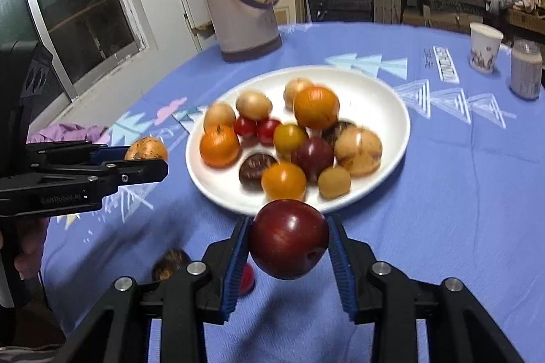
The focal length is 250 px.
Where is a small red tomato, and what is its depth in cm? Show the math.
Pixel: (265, 127)
Endpoints: (261, 143), (271, 118)
Apparent span = √((271 − 261)² + (143 − 118)²) = 27 px
Real span ≈ 3.1 cm
Depth = focal length × real span / apparent span = 250 × 3.1 / 27 = 28.7 cm
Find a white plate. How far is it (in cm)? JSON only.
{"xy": [368, 103], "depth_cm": 30.5}
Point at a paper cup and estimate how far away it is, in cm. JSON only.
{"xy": [484, 52], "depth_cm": 31.7}
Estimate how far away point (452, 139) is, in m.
0.248
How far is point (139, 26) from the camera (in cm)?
114.7
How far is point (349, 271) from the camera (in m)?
0.078
